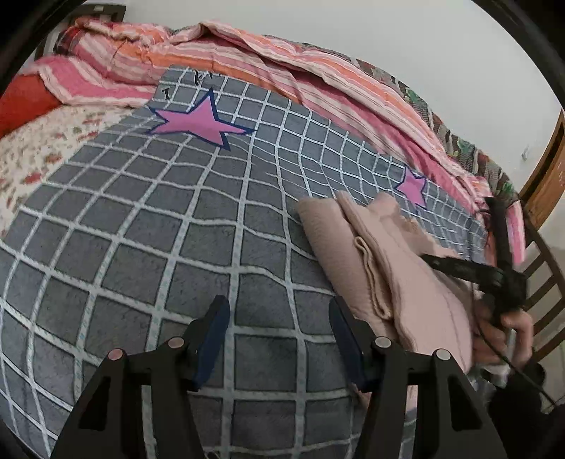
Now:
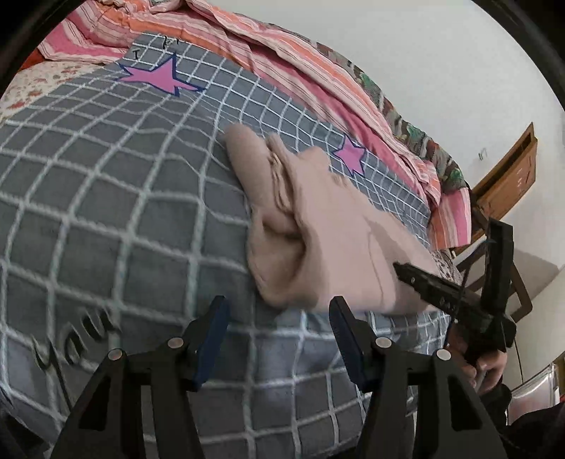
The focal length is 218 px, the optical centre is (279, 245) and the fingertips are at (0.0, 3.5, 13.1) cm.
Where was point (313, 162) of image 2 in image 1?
[384, 213]
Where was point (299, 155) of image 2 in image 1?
[370, 207]
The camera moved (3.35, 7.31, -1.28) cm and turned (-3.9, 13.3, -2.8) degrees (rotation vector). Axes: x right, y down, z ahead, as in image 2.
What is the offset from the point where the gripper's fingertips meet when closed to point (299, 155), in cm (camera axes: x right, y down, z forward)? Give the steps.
Match in image 1: (370, 207)
Lens distortion: too large to triangulate
Estimated depth ≈ 32.0 cm
Right of the camera ≈ 3.2 cm
Down from the camera ≈ -14.2 cm
From the fingertips = (right, down, depth) - fingertips = (3.2, -14.2, 32.0) - (0.0, 3.5, 13.1) = (3.2, -17.7, 18.9) cm
Between the fingers? no
